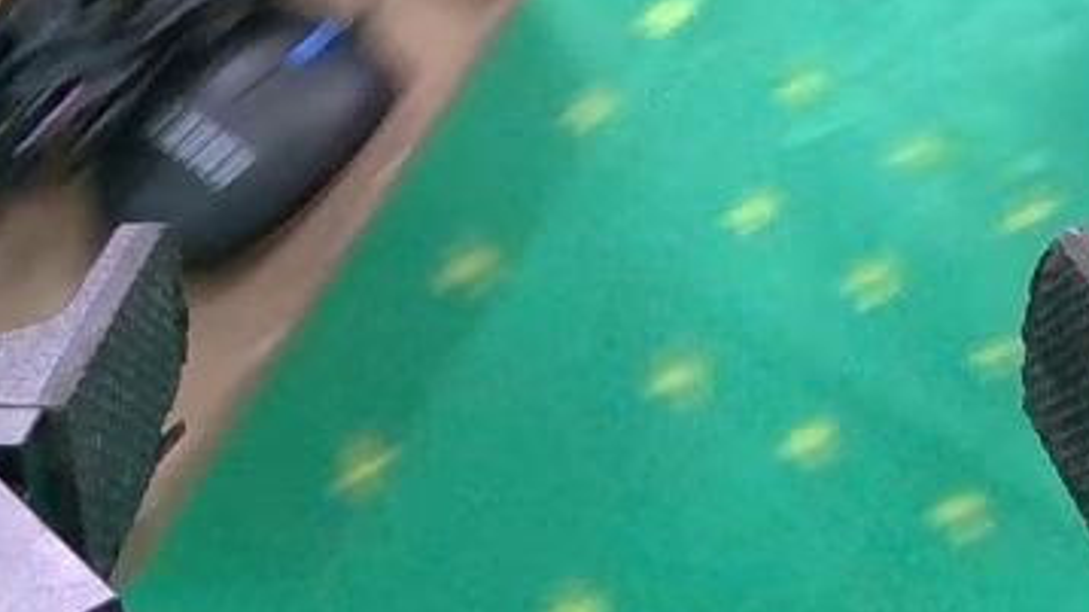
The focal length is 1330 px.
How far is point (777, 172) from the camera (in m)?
0.45
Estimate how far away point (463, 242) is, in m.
0.41
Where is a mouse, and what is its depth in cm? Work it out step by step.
Position in the image: (278, 108)
Opposite edges: (185, 73), (312, 200)
Size in pixels = sqrt((312 - 185)^2 + (200 - 73)^2) = 180 px
Physical size ≈ 4.9 cm
Distance = focal length * physical size / size in pixels = 1330 * 4.9 / 180 = 36.2 cm
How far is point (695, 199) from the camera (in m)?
0.43
